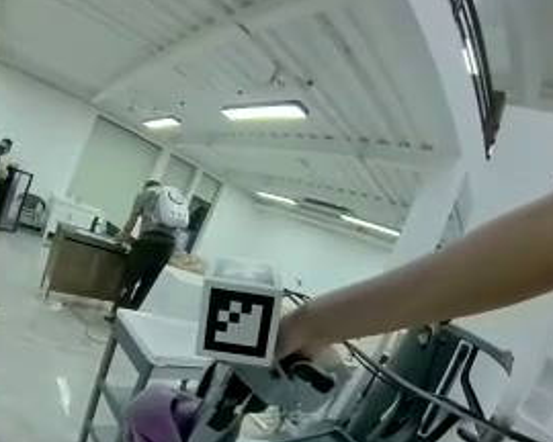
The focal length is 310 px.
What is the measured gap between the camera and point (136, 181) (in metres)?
5.596

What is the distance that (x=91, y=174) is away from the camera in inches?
199.68

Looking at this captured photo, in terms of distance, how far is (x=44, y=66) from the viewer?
168.85 inches

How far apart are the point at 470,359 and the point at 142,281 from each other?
8.889 ft

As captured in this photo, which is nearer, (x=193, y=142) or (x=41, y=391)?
(x=41, y=391)

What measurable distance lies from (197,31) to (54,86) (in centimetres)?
342.9

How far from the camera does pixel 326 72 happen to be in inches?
109.39

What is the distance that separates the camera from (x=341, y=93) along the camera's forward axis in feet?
9.790

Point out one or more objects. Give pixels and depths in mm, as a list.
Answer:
- cloth [162,428]: 229 mm

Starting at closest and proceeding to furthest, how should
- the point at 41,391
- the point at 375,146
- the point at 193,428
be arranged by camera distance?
the point at 193,428 < the point at 41,391 < the point at 375,146

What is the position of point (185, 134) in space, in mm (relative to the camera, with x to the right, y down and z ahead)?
(-1551, -1576, 5468)

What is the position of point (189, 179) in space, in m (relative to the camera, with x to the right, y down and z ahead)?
(-1.569, -0.811, 5.717)

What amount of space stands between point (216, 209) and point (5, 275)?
3.799m

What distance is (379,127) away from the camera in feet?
10.600

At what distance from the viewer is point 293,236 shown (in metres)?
5.762

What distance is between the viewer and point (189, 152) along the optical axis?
555.5 cm

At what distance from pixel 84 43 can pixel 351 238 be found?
4846 mm

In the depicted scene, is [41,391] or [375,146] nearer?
[41,391]
